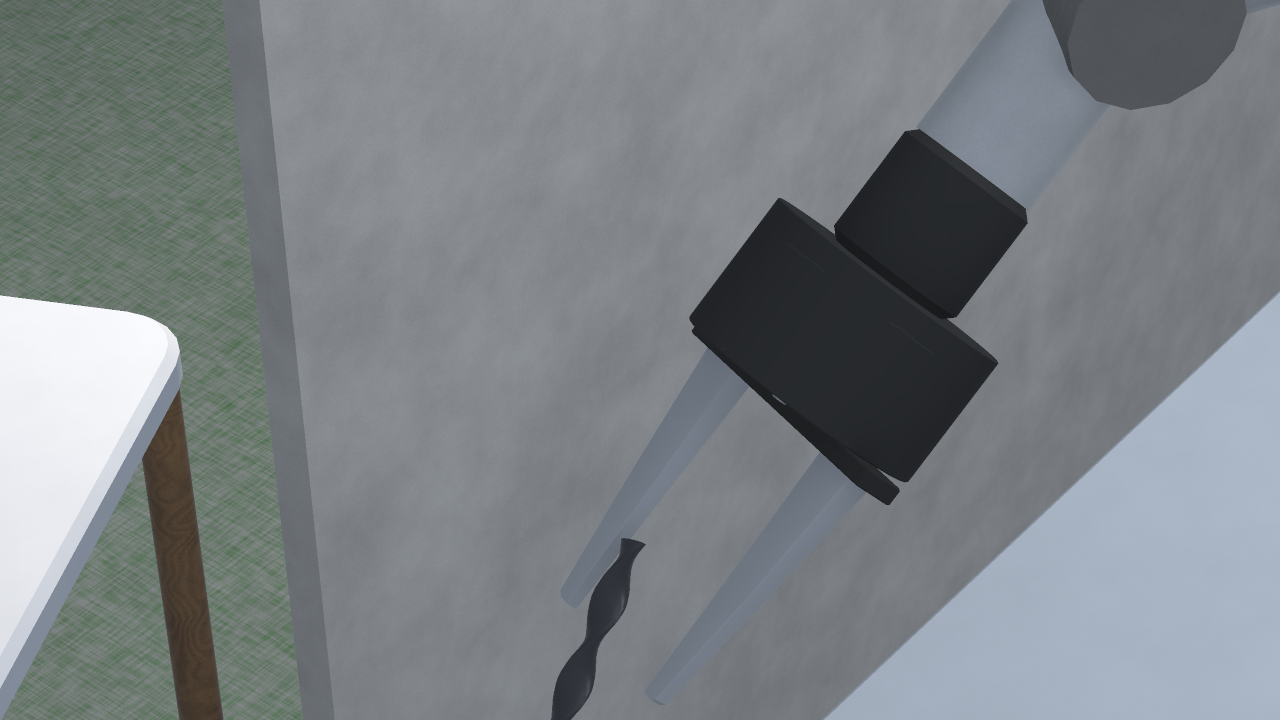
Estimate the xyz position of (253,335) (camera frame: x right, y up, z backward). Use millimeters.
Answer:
(-312, 20, -2772)

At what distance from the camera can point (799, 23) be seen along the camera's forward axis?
157.6 cm

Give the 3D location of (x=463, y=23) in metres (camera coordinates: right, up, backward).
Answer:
(-0.070, 0.134, -1.368)

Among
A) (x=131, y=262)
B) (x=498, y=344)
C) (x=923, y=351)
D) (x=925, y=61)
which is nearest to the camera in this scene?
(x=923, y=351)

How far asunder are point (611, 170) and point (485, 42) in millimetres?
130

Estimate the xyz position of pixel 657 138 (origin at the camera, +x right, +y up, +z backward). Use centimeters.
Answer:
(0.8, 9.8, -151.7)

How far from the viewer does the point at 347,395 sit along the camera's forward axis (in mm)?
1402

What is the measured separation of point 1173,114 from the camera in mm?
1943

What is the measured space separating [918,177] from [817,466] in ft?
0.289

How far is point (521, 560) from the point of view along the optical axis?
61.46 inches

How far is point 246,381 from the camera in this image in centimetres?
272.5

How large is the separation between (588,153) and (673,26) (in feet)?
0.226

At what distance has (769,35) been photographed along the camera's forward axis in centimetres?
155.9

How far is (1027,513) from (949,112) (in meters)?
1.022

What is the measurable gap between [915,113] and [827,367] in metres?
0.741

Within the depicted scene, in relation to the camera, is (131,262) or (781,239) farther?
(131,262)

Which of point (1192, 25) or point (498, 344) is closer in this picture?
point (1192, 25)

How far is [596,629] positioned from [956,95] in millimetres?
192

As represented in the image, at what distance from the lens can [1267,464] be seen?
1429 millimetres

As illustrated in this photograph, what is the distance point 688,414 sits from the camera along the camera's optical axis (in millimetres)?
1041

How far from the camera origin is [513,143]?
4.687 feet

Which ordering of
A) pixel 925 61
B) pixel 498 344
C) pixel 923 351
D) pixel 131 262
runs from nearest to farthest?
pixel 923 351 → pixel 498 344 → pixel 925 61 → pixel 131 262

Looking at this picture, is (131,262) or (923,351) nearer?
(923,351)
